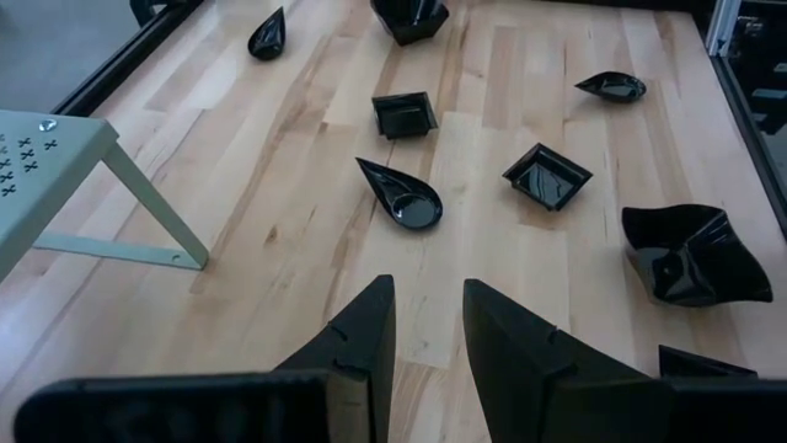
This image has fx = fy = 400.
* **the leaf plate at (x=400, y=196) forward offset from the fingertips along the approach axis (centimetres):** 25.5
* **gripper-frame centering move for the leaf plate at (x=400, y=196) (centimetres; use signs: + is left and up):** 0.8, -4.4
